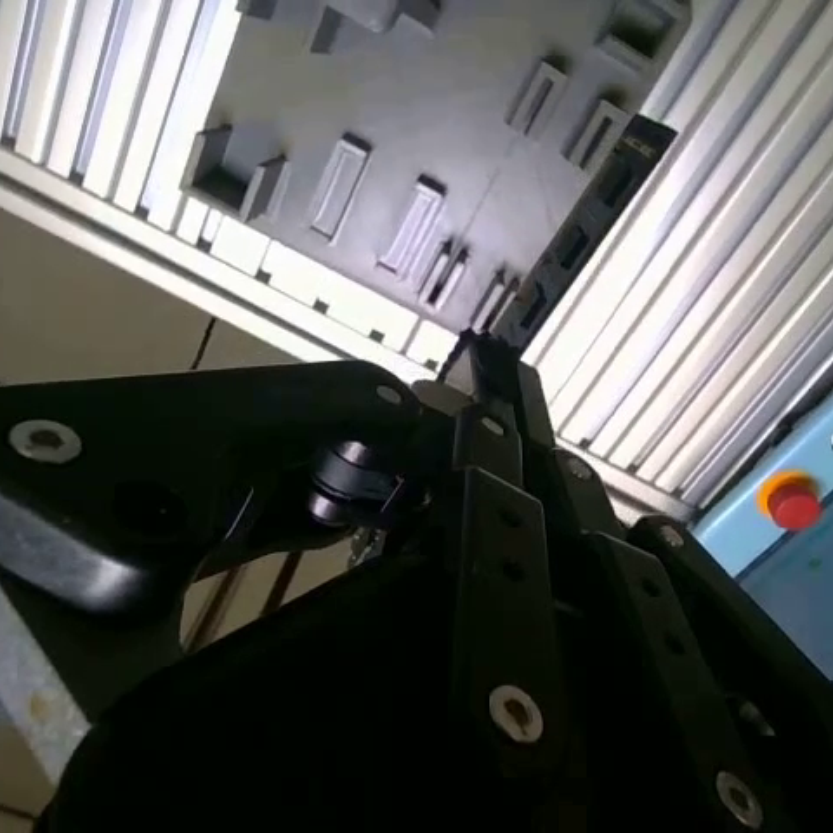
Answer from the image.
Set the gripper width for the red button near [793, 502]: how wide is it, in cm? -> 3.0 centimeters
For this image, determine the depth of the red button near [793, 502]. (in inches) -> 16.4 inches
